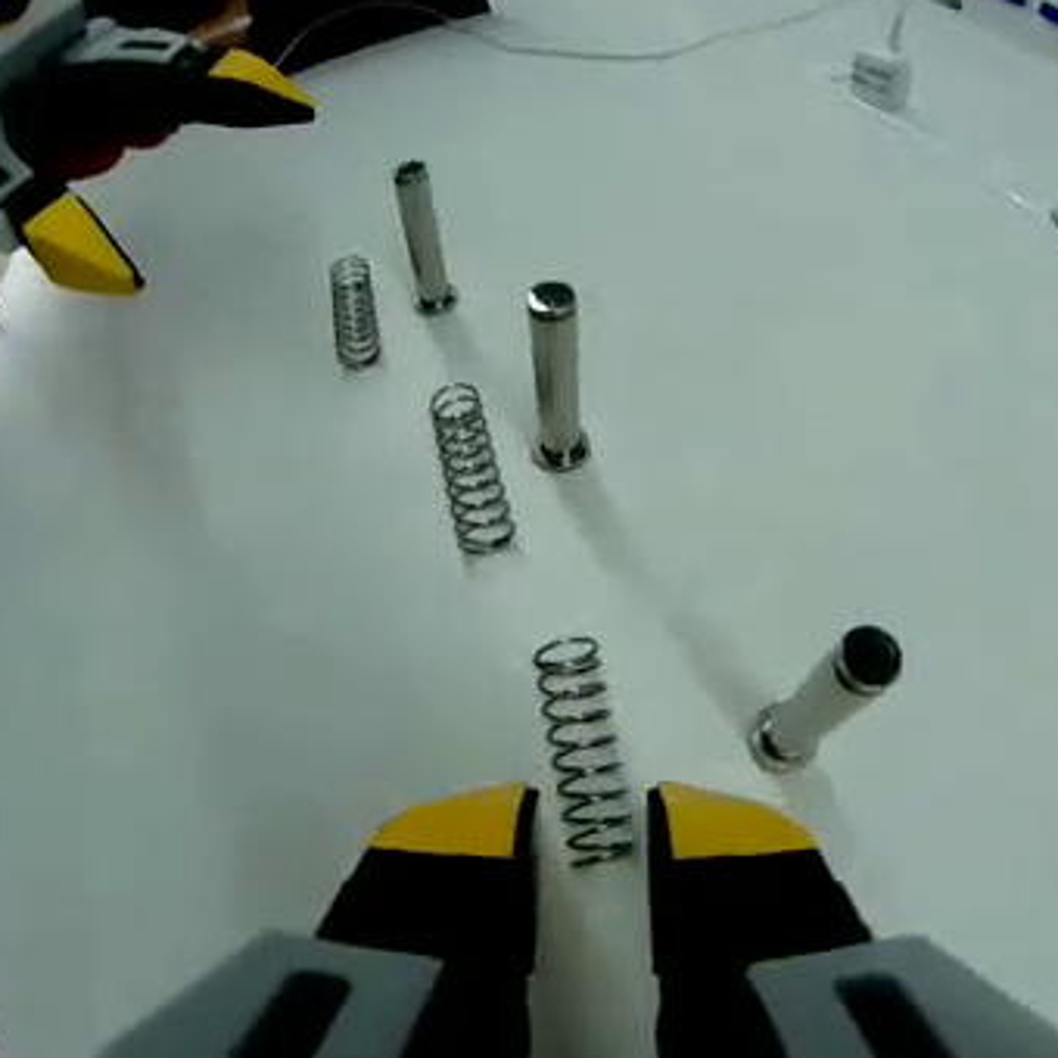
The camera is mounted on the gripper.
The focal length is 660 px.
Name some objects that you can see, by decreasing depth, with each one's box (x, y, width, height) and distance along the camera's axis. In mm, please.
metal coil spring: [330, 255, 50, 115]; 220 mm
silver metal pin: [395, 162, 62, 152]; 202 mm
metal coil spring: [429, 383, 88, 174]; 182 mm
silver metal pin: [526, 280, 65, 193]; 143 mm
metal coil spring: [532, 635, 103, 233]; 137 mm
silver metal pin: [750, 625, 152, 147]; 93 mm

